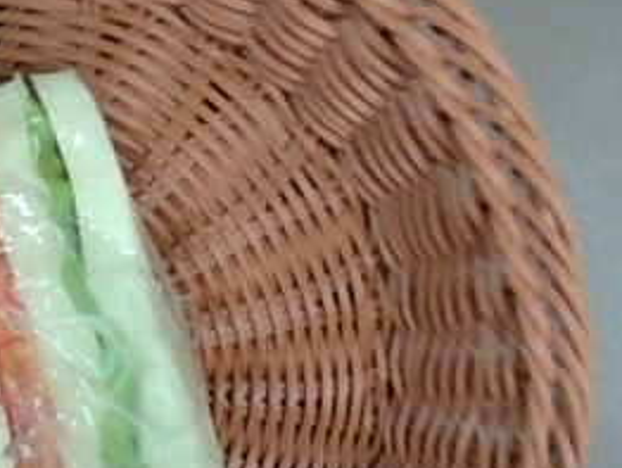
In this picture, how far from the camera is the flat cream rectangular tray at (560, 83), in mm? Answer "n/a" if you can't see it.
n/a
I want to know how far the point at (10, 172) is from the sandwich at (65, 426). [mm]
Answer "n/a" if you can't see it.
60 mm.
